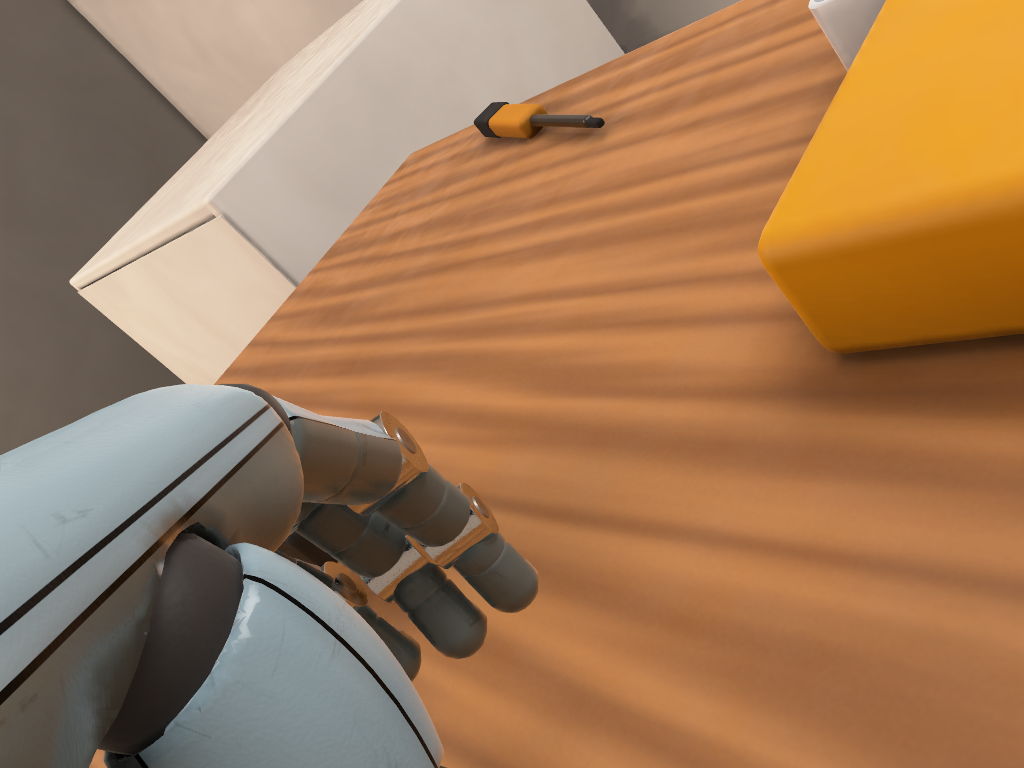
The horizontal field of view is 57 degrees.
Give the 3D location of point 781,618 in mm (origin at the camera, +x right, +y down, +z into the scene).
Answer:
(73, 64, 254)

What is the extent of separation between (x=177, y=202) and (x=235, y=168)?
32.4cm

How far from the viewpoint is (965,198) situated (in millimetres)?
238

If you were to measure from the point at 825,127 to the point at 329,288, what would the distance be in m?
0.591

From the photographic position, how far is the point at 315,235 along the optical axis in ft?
4.610

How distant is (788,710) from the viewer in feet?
0.766

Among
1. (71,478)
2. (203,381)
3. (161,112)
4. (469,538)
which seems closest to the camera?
(71,478)

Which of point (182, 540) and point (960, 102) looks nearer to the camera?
point (182, 540)

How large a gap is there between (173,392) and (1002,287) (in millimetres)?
214

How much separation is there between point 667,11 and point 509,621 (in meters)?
1.715

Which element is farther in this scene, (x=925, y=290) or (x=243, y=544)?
(x=925, y=290)

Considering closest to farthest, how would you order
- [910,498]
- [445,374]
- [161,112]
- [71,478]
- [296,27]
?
[71,478]
[910,498]
[445,374]
[296,27]
[161,112]

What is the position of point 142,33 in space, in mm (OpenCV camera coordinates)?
(-1198, -1136, 3030)

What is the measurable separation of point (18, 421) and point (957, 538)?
326.7 cm

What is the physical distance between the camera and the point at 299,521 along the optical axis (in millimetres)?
215

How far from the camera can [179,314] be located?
1850 mm

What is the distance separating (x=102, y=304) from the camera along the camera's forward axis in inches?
84.25

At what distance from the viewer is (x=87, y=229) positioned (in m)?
3.152

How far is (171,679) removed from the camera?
97mm

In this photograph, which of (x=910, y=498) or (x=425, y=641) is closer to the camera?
(x=910, y=498)

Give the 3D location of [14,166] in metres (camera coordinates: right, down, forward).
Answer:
(-1.613, -0.705, 3.030)

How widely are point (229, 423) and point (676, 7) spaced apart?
6.073ft

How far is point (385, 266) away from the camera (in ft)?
2.500
